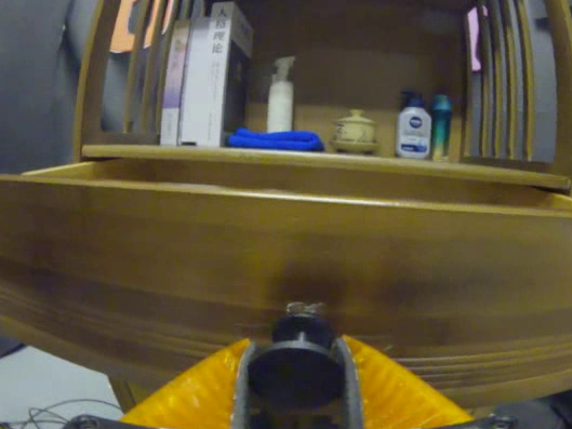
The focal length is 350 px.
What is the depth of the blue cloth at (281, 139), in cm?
53.1
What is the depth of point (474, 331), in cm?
14.3
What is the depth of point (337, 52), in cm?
61.3
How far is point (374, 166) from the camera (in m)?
0.301
